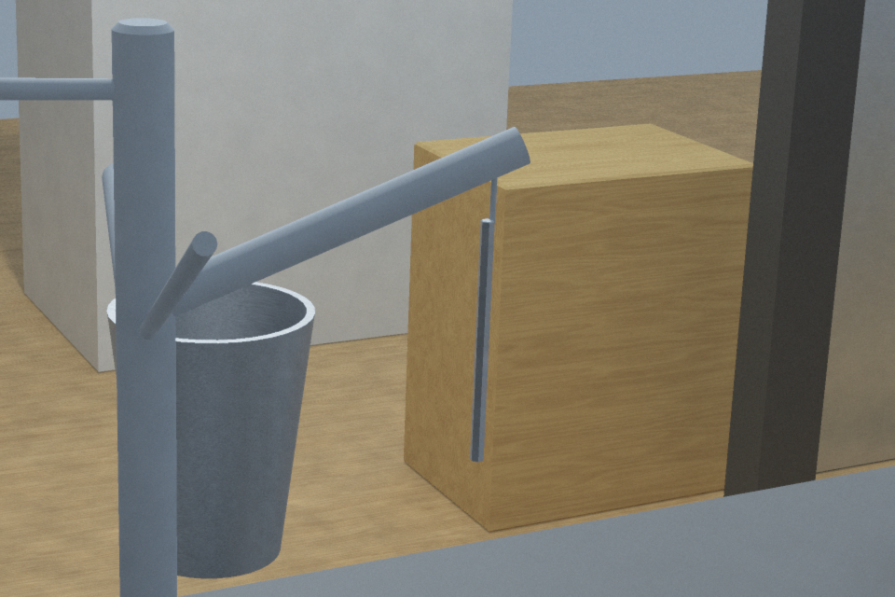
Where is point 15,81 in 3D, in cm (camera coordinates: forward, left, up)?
(52.7, 11.8, 5.9)

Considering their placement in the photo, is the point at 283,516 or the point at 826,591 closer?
the point at 283,516

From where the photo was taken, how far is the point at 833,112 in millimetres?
2517

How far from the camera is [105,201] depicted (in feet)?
2.14

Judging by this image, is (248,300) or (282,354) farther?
(248,300)

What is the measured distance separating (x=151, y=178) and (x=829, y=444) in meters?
2.56

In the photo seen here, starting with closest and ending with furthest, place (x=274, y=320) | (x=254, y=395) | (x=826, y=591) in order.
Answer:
(x=254, y=395) < (x=274, y=320) < (x=826, y=591)

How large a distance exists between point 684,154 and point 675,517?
197.2 centimetres

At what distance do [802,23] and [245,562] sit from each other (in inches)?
73.78

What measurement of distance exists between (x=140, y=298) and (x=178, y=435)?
0.15 metres

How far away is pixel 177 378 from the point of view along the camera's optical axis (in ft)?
2.21

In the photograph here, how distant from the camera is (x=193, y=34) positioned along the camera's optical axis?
3208 mm

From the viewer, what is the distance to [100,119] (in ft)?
10.43

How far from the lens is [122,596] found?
579mm

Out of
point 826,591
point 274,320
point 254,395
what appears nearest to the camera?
point 254,395

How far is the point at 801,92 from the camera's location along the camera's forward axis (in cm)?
248.4

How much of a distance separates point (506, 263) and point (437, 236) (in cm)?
19.6

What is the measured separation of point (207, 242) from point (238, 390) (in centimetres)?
30.1

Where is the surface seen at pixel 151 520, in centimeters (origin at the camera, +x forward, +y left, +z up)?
(56.8, 8.7, -6.6)

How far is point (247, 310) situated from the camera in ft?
2.42

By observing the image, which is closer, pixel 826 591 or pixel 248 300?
pixel 248 300

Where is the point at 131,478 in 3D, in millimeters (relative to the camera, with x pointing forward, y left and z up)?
(564, 93, -53)

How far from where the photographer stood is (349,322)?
350.5 centimetres
